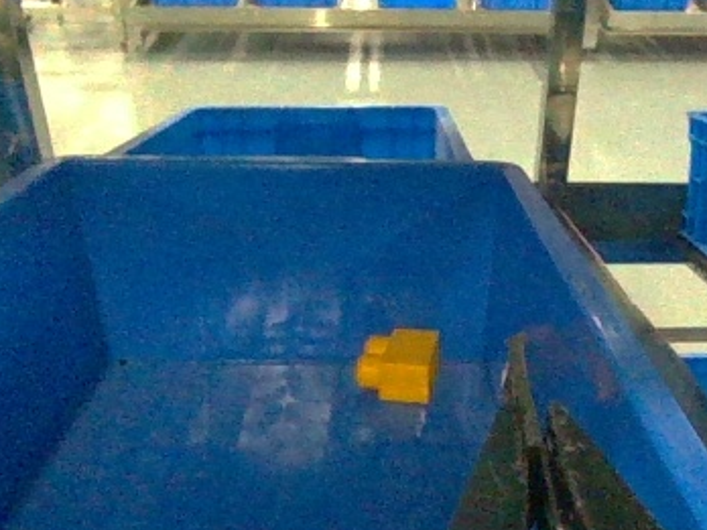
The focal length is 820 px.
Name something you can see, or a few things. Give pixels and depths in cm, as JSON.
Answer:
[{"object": "yellow block", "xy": [401, 364], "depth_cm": 61.2}]

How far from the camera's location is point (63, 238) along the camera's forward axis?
619 millimetres

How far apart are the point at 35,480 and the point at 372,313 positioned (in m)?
0.264

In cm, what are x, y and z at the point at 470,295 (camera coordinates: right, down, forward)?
(9.4, 2.4, 65.1)

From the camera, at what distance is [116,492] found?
0.534 meters

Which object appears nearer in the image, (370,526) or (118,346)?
(370,526)

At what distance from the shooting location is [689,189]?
3.401 ft

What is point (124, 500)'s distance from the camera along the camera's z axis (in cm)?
52.8

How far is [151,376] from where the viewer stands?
667mm

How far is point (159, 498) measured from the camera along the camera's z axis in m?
0.529

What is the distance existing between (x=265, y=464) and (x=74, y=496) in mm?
117

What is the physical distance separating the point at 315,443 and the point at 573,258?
23.8 cm

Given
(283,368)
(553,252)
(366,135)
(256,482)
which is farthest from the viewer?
(366,135)

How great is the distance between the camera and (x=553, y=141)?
40.41 inches

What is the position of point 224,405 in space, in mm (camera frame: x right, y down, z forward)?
(-94, 104, 625)

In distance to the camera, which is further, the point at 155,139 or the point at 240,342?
the point at 155,139

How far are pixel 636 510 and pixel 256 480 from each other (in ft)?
1.602

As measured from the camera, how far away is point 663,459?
0.262m
